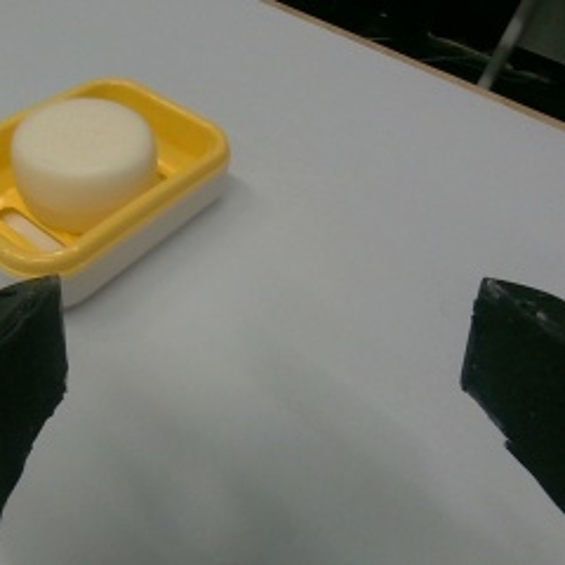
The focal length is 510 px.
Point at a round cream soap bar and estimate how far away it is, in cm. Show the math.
Position in the image: (83, 140)
Opposite edges: (20, 191), (148, 127)
Size in the image = sqrt((148 - 20)^2 + (191 - 127)^2) = 143 px
Physical size ≈ 6.4 cm
Distance from the camera = focal length * physical size / size in the image = 510 * 6.4 / 143 = 22.8 cm
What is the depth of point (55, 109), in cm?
23.8
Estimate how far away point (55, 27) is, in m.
0.397
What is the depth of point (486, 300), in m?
0.087
